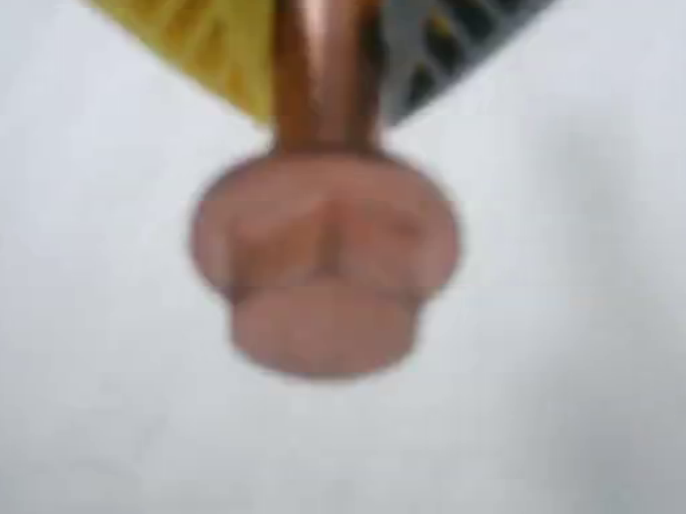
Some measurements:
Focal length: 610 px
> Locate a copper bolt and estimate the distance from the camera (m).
(324, 264), 0.060 metres
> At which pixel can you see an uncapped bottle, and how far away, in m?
no uncapped bottle in this image
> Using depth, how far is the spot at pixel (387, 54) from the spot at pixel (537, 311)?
0.134 metres
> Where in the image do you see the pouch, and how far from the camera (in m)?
can't see any pouch
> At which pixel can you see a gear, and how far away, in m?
not visible
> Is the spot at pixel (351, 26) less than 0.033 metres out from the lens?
no
